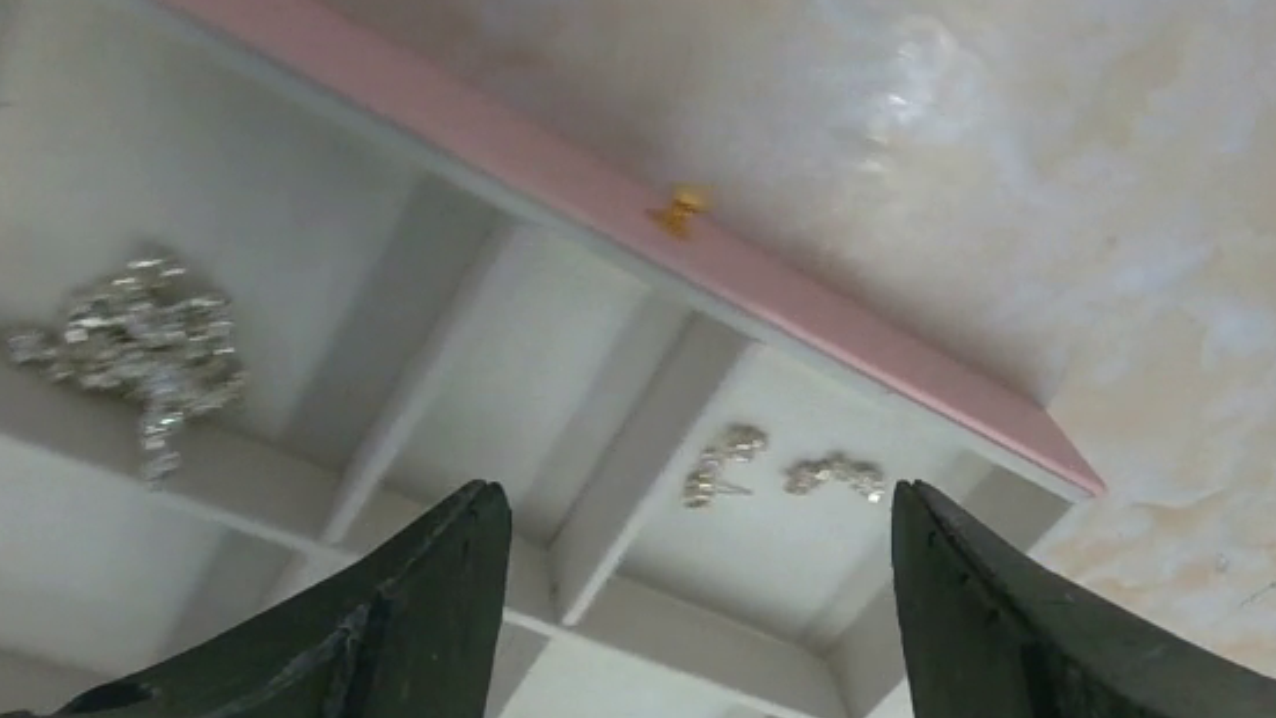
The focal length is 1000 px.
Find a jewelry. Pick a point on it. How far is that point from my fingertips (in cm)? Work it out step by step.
Where the fingertips would meet: at (697, 505), depth ≈ 14.9 cm
Jewelry: at (137, 346), depth ≈ 18.1 cm
Forward = object depth − fingertip depth = 18.1 − 14.9 = 3.2 cm
Right of the fingertips ≈ -10.2 cm
Down from the fingertips ≈ -2.5 cm
Total distance = √(forward² + right² + down²) = √(3.2² + (-10.2)² + (-2.5)²) = 11.0 cm
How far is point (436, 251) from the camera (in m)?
0.191
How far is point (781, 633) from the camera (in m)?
0.257
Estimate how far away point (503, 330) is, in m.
0.202
